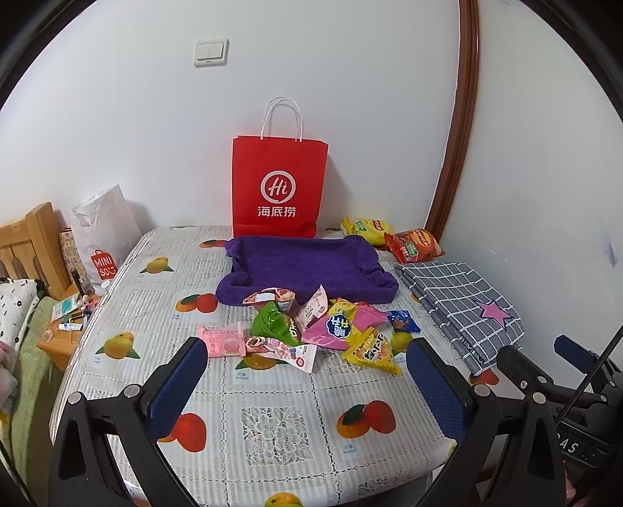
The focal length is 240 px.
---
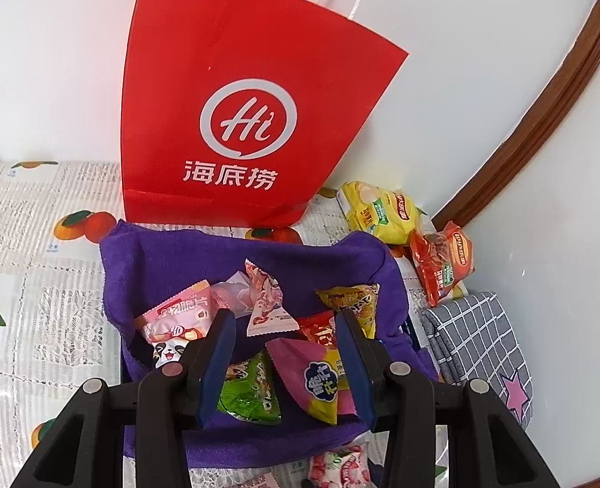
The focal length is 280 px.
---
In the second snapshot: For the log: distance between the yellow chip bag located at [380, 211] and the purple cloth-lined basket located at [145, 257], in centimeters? 33.5
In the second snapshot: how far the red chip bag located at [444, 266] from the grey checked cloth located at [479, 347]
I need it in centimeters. 15.9
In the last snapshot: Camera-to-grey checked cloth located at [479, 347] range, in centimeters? 37.9
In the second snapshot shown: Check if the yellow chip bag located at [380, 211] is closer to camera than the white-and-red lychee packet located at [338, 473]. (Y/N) N.
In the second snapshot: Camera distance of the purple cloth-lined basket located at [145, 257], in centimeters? 24.2
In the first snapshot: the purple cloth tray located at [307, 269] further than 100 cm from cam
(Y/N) N.
